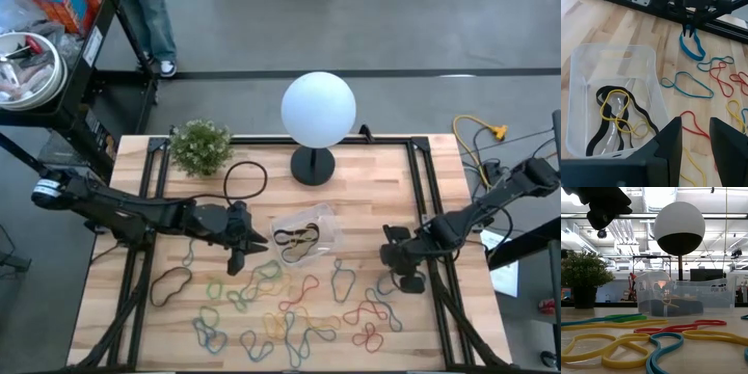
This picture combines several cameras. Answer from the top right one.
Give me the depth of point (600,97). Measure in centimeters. Roughly 33.2cm
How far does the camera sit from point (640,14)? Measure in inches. Roughly 21.0in
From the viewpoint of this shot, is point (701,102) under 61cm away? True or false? True
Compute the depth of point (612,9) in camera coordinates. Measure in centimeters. Roughly 52.1cm
